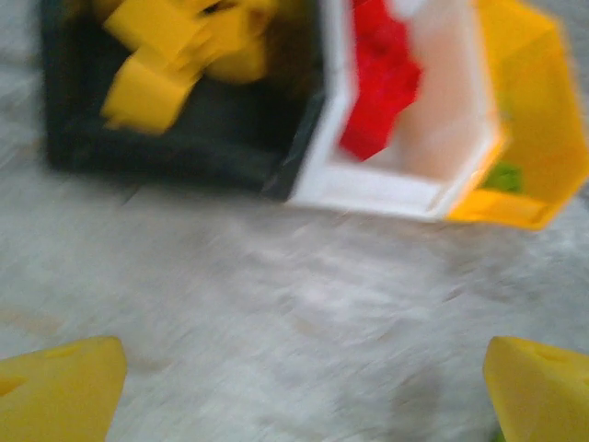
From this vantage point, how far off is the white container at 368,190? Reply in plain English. It's about 224 millimeters away.
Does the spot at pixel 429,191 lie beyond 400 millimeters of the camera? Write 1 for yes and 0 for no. 0
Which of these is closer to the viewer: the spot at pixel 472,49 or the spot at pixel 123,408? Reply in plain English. The spot at pixel 123,408 is closest.
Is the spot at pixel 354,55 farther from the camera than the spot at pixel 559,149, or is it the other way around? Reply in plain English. the spot at pixel 559,149
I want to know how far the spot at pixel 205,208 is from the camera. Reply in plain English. About 216 millimeters from the camera.
